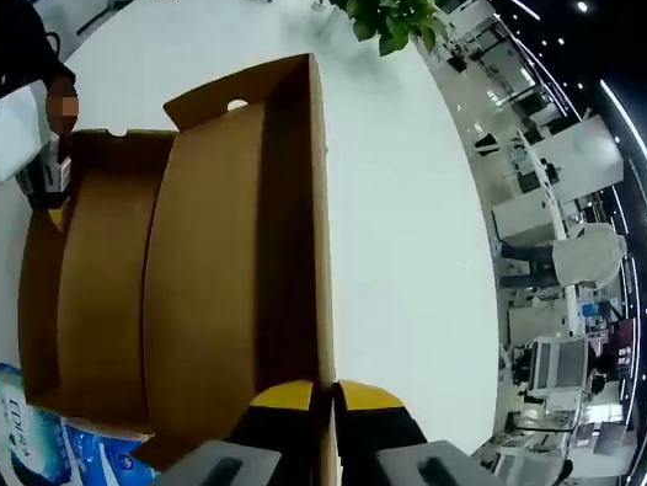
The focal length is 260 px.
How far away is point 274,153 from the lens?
19.4 cm

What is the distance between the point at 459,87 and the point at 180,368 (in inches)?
207.54

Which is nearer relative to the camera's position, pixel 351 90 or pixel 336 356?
pixel 336 356

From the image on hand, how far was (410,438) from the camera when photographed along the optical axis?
2.31 inches

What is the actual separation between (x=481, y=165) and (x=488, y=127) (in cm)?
153.0

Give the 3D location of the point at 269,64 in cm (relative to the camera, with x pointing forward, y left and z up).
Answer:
(19.3, 4.7, 16.5)

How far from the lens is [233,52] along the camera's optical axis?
42.2 centimetres

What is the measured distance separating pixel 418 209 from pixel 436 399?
40.1 centimetres

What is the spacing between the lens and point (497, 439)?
162.5 cm

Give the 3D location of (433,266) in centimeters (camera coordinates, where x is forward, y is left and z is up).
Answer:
(50.7, -23.0, -4.6)

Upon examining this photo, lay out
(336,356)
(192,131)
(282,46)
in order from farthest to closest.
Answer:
1. (282,46)
2. (336,356)
3. (192,131)

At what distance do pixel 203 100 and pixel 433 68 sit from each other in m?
4.67

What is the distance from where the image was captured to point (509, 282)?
6.919ft

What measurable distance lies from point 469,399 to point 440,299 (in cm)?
28.1

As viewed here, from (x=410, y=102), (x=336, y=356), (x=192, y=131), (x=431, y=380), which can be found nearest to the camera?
(x=192, y=131)

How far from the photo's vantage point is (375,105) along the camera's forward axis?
0.58 m

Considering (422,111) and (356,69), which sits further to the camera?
(422,111)

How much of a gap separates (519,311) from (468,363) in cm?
244.3

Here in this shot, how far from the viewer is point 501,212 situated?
255.5cm

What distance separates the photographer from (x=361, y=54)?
2.179ft

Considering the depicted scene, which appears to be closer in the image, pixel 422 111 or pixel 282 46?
pixel 282 46

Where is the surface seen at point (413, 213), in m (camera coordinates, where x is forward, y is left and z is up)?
(0.521, -0.189, 0.064)

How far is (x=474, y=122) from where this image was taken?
3308 millimetres
